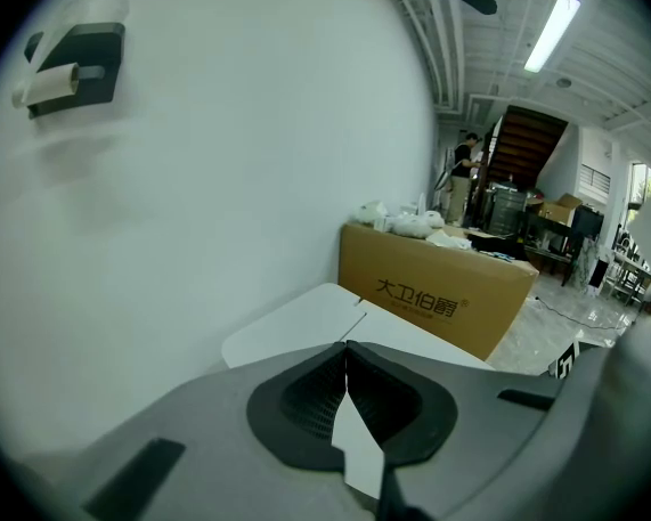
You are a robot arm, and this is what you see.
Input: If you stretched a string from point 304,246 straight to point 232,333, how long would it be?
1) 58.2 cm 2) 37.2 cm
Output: 2) 37.2 cm
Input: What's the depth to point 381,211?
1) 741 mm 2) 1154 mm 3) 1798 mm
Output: 1) 741 mm
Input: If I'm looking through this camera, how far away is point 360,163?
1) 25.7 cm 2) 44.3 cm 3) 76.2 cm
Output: 3) 76.2 cm
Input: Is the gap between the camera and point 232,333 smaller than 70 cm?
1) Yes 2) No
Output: 1) Yes
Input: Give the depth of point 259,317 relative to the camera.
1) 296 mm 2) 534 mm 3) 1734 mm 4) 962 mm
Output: 2) 534 mm
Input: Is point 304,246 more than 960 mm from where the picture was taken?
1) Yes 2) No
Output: 2) No
